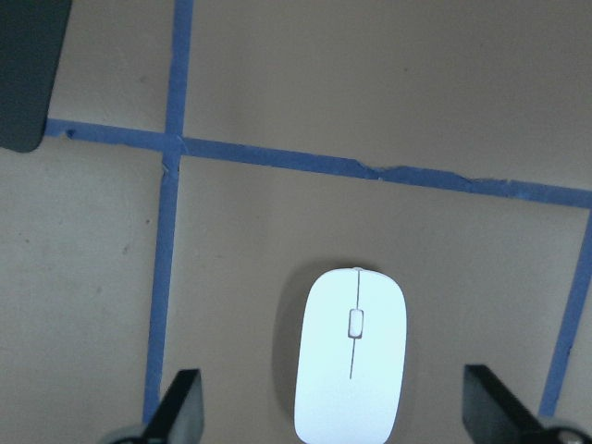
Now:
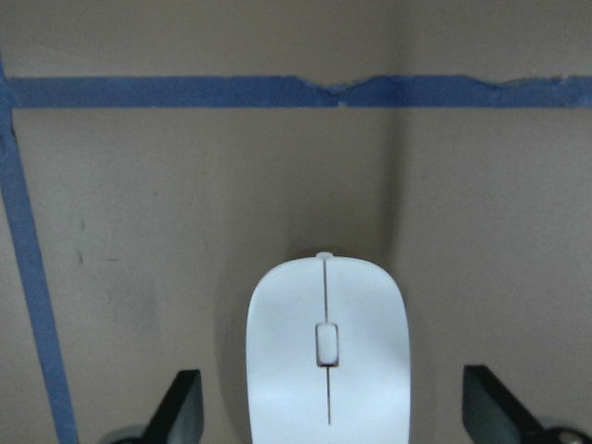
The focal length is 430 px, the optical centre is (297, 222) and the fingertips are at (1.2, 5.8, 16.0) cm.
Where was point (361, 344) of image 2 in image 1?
[377, 327]
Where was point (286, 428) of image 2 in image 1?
[322, 377]
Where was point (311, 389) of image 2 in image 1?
[341, 351]
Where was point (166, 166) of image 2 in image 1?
[267, 201]
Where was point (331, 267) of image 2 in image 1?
[363, 276]
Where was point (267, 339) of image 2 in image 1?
[318, 314]
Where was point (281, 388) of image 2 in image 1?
[323, 348]
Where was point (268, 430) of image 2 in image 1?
[310, 376]
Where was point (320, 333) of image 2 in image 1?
[352, 315]
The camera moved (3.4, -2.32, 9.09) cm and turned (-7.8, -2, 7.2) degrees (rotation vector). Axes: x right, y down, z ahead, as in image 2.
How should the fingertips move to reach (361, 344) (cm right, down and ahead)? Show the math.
Match in image 1: (377, 327)
Lens distortion: small
Without the rotation = (377, 327) rotated by (7.8, 2, -7.2) degrees = (399, 256)
Shift in y = 256 - 344 = -88 px
Pixels from centre = 256 - 222 = 34 px
Depth = (focal length × move down - pixels from centre × move ahead) / shift = (430 × (-2.32) - 34 × 9.09) / (-88) = (-997.6 - 309.06) / (-88) = -1306.66 / (-88) = 14.8 cm
Right of the camera = (x - centre x) × depth / focal length = (361 - 297) × 14.8 / 430 = 2.2 cm
Down from the camera = (y - centre y) × depth / focal length = (344 - 222) × 14.8 / 430 = 4.2 cm
Offset = (right, down, depth) - fingertips = (2.2, 4.2, 14.8) - (1.2, 5.8, 16.0) = (1.0, -1.6, -1.2) cm
Would the fingertips close on that exact spot? maybe
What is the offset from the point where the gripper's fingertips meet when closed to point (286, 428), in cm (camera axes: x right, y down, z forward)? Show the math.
Match in image 1: (322, 377)
Lens distortion: small
Without the rotation = (322, 377) rotated by (7.8, 2, -7.2) degrees = (351, 309)
Shift in y = 309 - 428 = -119 px
Pixels from centre = 309 - 222 = 87 px
Depth = (focal length × move down - pixels from centre × move ahead) / shift = (430 × (-2.32) - 87 × 9.09) / (-119) = (-997.6 - 790.83) / (-119) = -1788.43 / (-119) = 15.0 cm
Right of the camera = (x - centre x) × depth / focal length = (286 - 297) × 15.0 / 430 = -0.4 cm
Down from the camera = (y - centre y) × depth / focal length = (428 - 222) × 15.0 / 430 = 7.2 cm
Offset = (right, down, depth) - fingertips = (-0.4, 7.2, 15.0) - (1.2, 5.8, 16.0) = (-1.6, 1.4, -1.0) cm
Would the fingertips close on that exact spot? maybe
